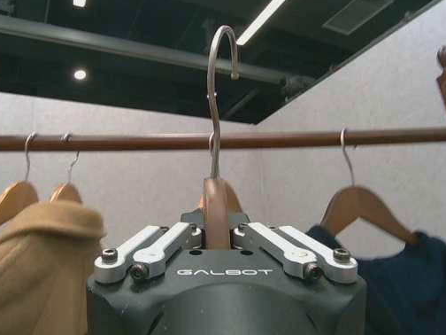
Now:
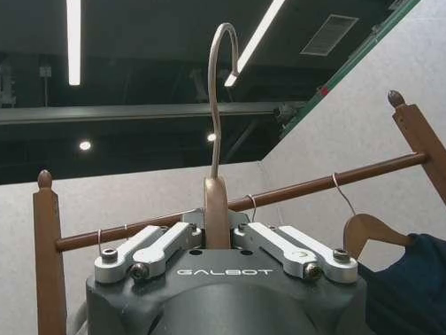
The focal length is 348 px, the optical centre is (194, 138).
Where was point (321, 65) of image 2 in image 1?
[340, 43]
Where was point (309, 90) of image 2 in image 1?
[320, 68]
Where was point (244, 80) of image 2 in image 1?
[258, 41]
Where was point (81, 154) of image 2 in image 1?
[75, 83]
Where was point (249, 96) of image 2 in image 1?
[258, 60]
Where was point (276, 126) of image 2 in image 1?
[279, 98]
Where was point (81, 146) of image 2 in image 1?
[76, 74]
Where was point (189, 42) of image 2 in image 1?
out of view
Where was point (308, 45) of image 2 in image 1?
[333, 18]
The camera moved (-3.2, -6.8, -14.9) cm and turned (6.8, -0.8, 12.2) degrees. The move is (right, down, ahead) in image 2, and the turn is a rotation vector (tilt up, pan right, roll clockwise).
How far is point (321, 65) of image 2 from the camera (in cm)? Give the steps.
Same point in image 1: (340, 43)
Lens distortion: small
Without the rotation = (340, 43) rotated by (-6.8, 0.8, -12.2) degrees = (323, 57)
Disparity in y = 57 - 65 = -8 px, too small to triangulate
Depth by eye: about 461.8 cm
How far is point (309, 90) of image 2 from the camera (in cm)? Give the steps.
Same point in image 1: (320, 68)
Lens distortion: small
Without the rotation = (320, 68) rotated by (-6.8, 0.8, -12.2) degrees = (310, 85)
Disparity in y = 85 - 90 = -5 px, too small to triangulate
Depth by eye: about 538.7 cm
